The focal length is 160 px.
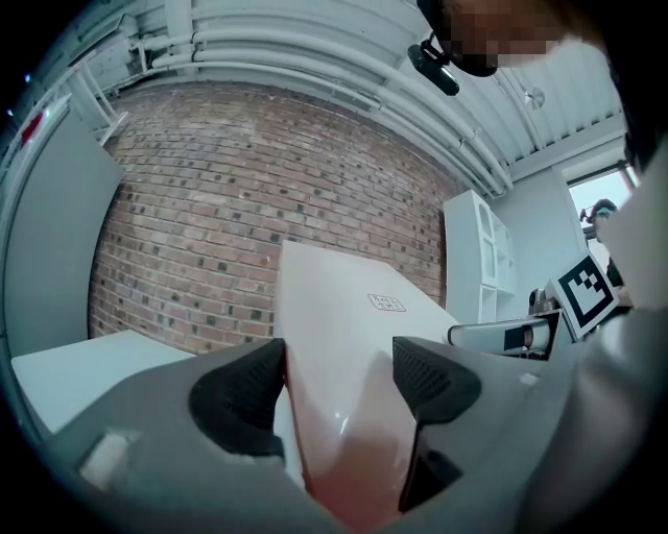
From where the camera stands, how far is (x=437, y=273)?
1.015 m

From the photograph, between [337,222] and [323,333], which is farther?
[337,222]

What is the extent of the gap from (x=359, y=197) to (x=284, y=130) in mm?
629

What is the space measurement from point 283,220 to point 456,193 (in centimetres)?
170.8

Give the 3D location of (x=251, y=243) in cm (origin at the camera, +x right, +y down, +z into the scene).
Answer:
(-37.1, -9.1, 64.3)

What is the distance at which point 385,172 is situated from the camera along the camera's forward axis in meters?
0.975

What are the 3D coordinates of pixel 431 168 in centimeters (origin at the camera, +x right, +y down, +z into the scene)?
(91.1, -90.6, 121.5)

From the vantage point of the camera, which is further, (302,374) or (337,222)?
(337,222)

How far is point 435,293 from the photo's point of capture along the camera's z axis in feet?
3.224

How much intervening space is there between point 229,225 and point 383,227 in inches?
31.91

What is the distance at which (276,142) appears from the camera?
2.418 ft

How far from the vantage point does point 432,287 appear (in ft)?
3.208

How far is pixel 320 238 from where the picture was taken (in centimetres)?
75.3

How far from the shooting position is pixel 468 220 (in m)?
0.848

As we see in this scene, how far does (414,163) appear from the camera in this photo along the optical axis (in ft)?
3.698

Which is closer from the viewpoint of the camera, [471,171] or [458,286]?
[458,286]

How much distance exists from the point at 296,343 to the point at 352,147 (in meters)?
1.180

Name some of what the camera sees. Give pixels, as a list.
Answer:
- folder (334, 365)
